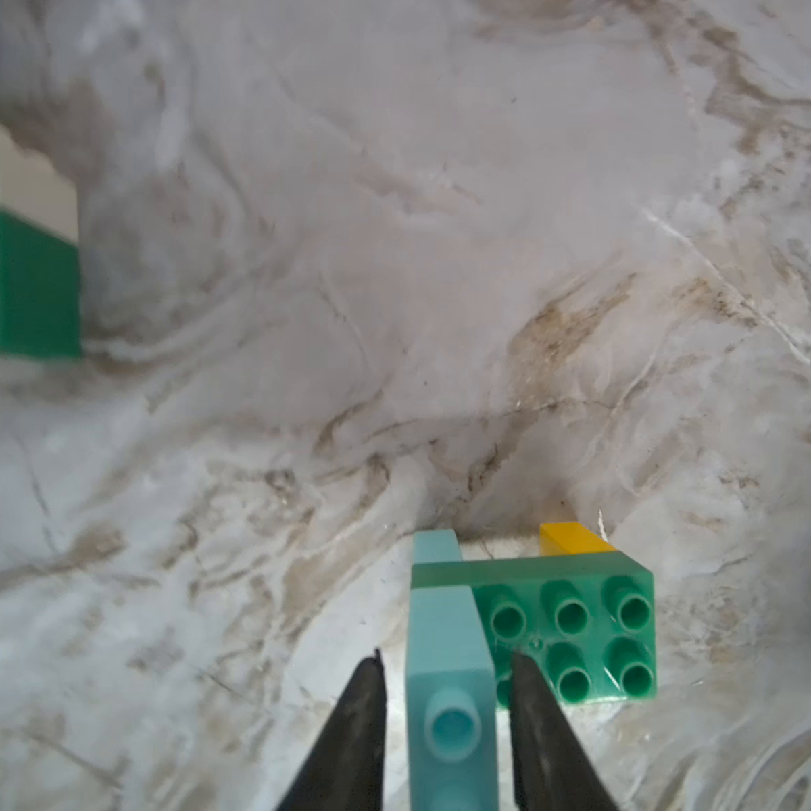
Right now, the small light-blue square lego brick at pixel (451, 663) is 0.8 in from the gripper tips.
